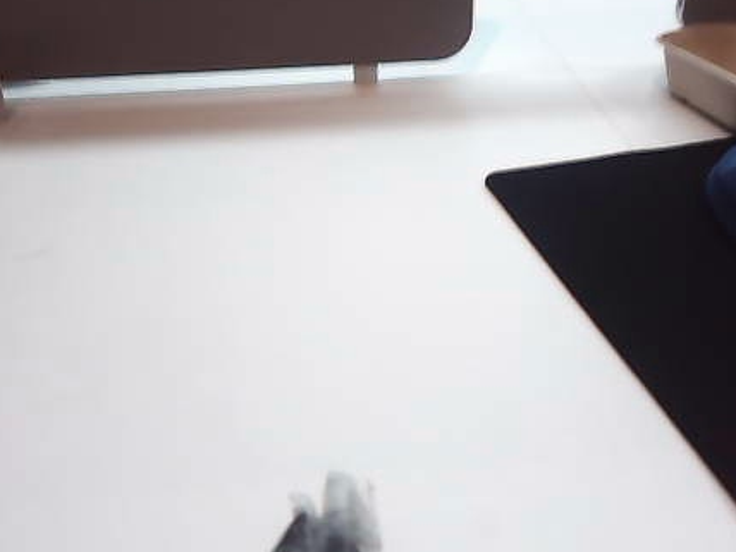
(1) Where in the image do you see the black mat, and how far from the camera (in centimetres)?
Solution: x=693, y=360, 40.0 cm
(2) Tell me if the spot at pixel x=270, y=312 is nearer to the camera than 30 cm. Yes or no?
Solution: No.
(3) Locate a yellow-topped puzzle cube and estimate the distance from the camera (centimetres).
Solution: I can't see the yellow-topped puzzle cube here.
(4) quick q: the spot at pixel x=18, y=355 under 70 cm from the cam? Yes or no?
Solution: Yes.
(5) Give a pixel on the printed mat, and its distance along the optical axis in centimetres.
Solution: This photo doesn't show any printed mat.
